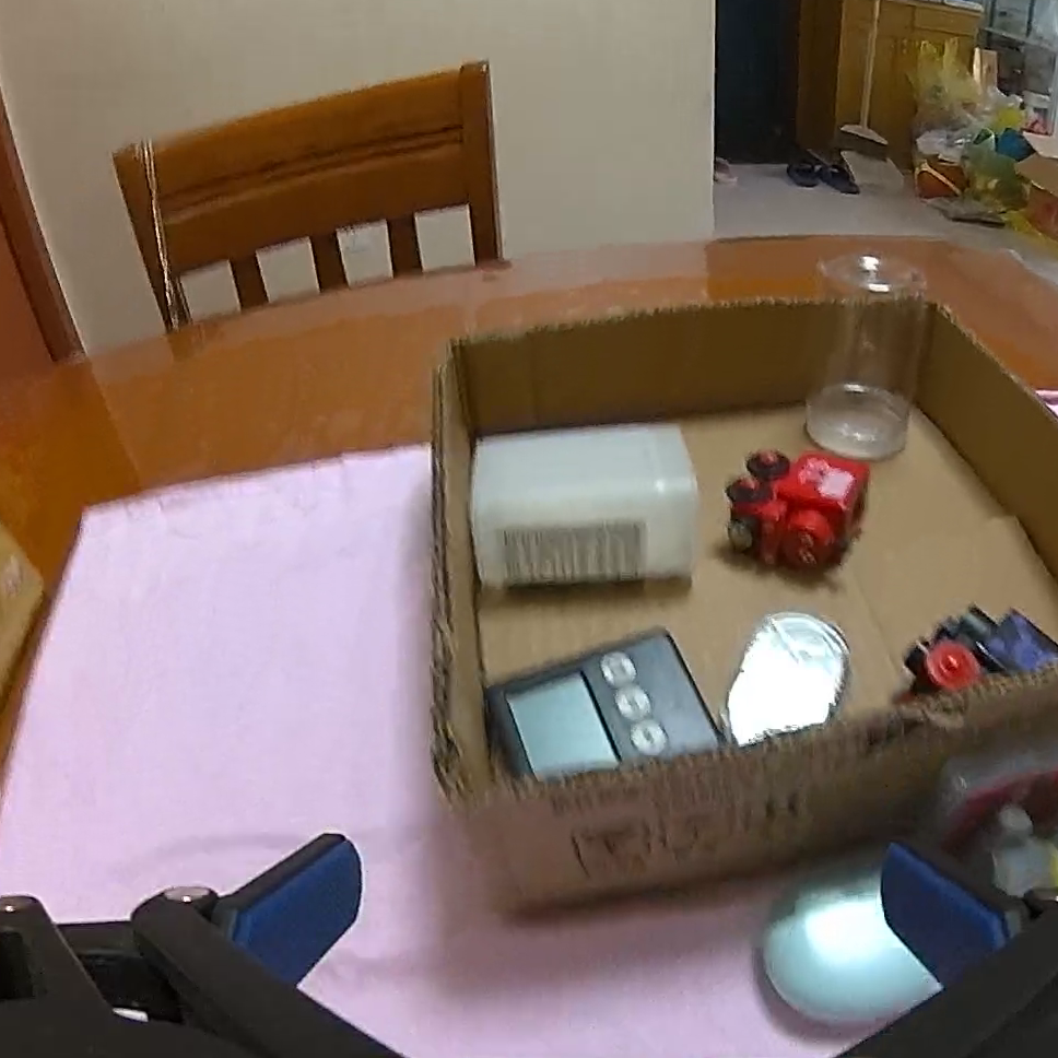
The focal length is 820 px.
How far away from the viewer does the cardboard box near x=998, y=515 sit in cm? Leave out the unit.

34.4

Hey, how wide's the white plastic container near x=566, y=505 in cm? Leave out the unit.

8.0

Can you estimate how wide the red toy near x=797, y=515 actually is in cm? Leave out the unit.

5.3

